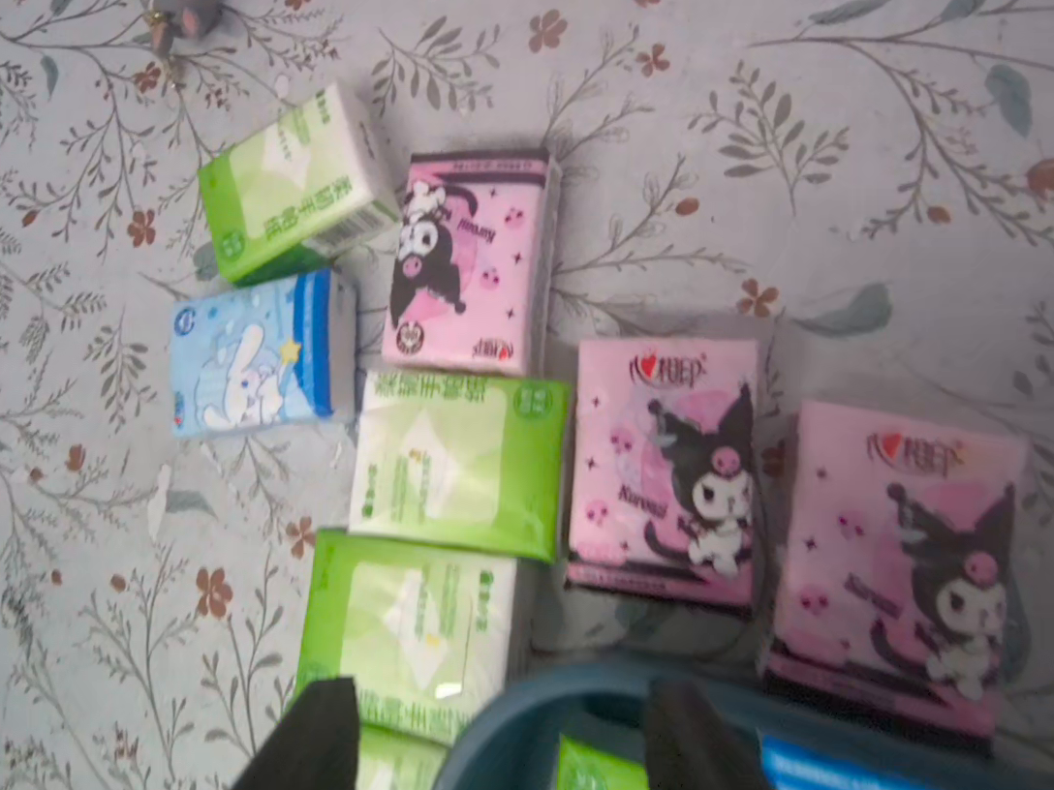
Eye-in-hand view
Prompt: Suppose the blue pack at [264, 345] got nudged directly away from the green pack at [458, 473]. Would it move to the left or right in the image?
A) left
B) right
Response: A

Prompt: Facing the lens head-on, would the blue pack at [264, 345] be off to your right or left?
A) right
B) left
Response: A

